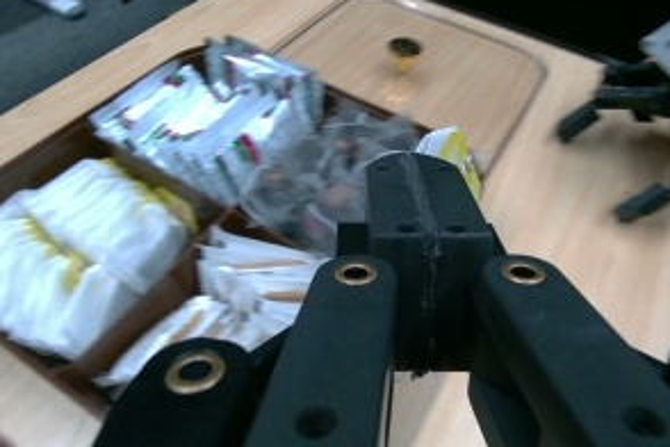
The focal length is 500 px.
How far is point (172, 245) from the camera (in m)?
0.311
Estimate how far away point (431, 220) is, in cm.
9.3
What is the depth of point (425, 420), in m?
0.285
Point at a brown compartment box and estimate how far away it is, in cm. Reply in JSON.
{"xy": [74, 144], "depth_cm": 32.8}
